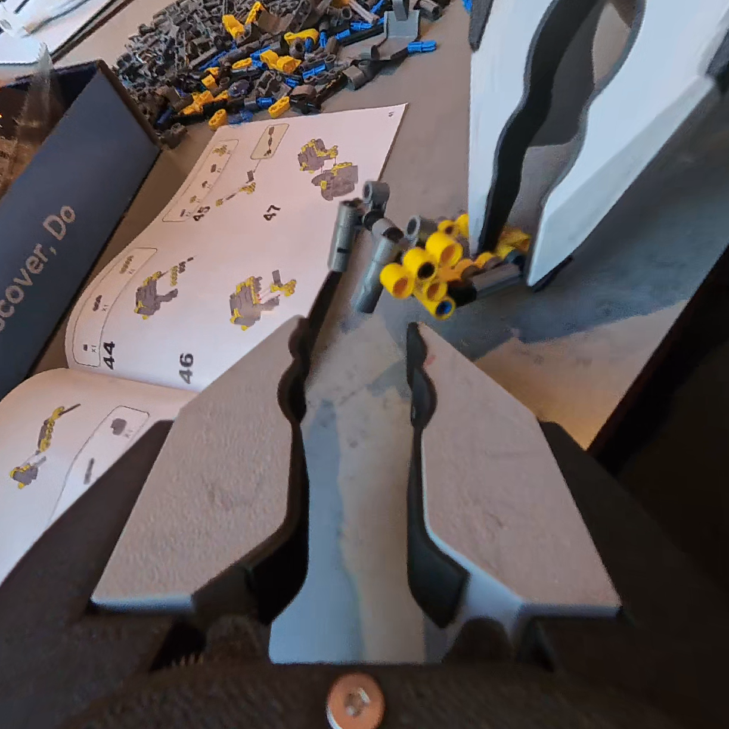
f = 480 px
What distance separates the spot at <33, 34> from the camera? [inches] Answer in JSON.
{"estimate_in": 20.9}
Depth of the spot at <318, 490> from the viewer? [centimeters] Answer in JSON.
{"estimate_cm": 16.4}
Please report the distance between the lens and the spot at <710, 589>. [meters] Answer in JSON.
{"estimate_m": 0.065}
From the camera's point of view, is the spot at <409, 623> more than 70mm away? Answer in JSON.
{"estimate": true}
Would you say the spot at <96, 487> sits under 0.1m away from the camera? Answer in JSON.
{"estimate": true}
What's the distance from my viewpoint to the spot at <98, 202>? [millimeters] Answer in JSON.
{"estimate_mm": 271}
